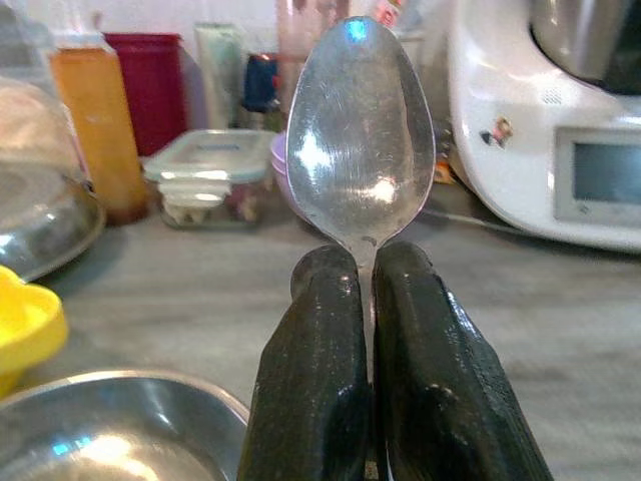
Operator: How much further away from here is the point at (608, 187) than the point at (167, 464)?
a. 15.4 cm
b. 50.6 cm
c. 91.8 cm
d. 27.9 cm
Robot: a
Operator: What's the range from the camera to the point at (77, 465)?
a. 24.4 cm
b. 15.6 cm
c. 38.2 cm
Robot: b
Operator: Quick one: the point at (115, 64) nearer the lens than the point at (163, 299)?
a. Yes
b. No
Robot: b
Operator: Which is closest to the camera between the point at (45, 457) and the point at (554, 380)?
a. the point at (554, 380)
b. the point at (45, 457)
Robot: b
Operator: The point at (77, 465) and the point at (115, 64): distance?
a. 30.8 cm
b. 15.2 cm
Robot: a
